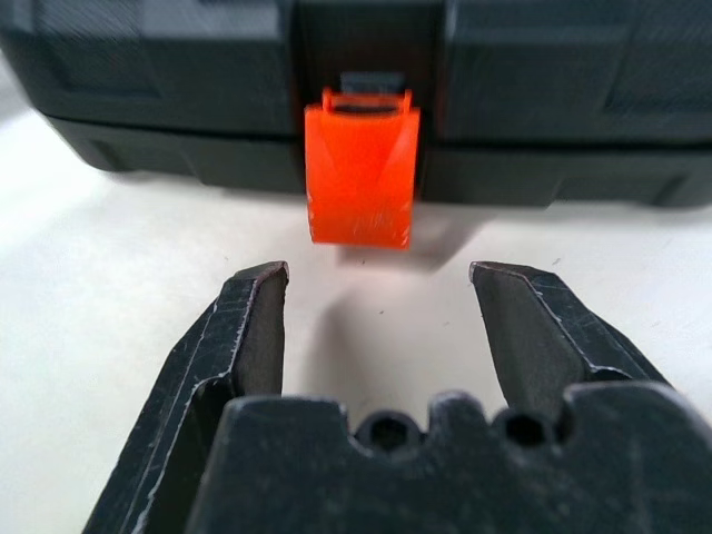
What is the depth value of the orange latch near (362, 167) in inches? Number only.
3.8

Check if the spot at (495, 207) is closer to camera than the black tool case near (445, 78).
No

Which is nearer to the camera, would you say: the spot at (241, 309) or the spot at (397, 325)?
spot at (241, 309)

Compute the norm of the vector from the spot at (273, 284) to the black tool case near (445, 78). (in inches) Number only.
2.3

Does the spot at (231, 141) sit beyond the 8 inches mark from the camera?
No

